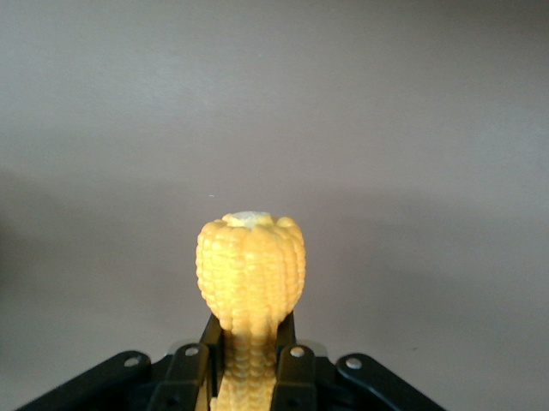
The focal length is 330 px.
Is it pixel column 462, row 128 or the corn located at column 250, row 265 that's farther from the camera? Probably pixel column 462, row 128.
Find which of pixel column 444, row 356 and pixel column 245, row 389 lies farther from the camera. Pixel column 444, row 356 is farther.
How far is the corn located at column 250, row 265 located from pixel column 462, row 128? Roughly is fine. Looks like 29 cm.
